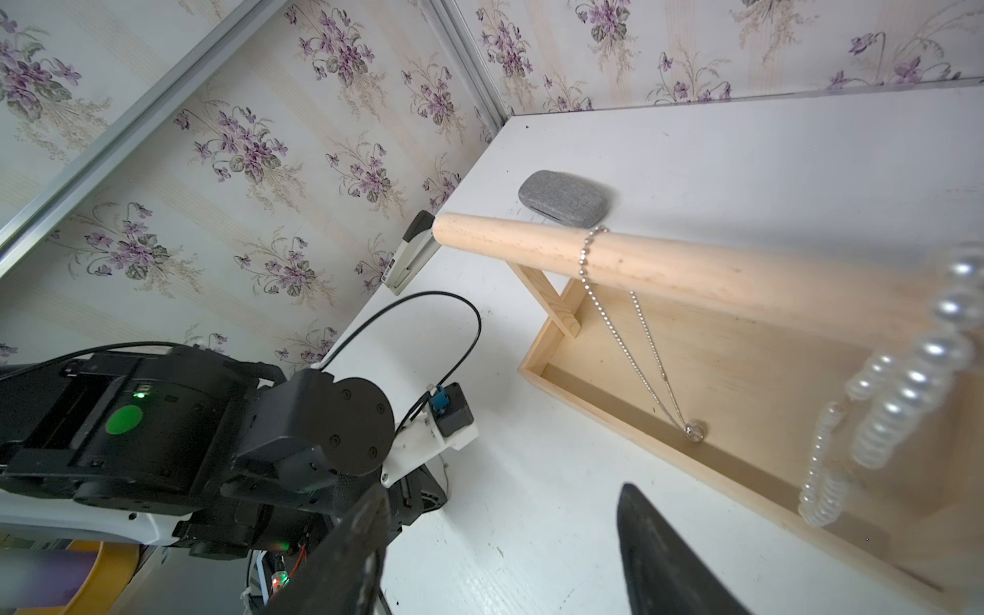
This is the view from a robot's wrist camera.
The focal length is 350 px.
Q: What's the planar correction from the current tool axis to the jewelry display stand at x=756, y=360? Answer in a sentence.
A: The alignment correction needed for the jewelry display stand at x=756, y=360 in the gripper's frame is 8.8 inches right and 3.3 inches down.
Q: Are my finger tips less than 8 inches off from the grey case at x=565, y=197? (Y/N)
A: N
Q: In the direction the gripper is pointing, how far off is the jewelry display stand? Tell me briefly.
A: 7.3 inches.
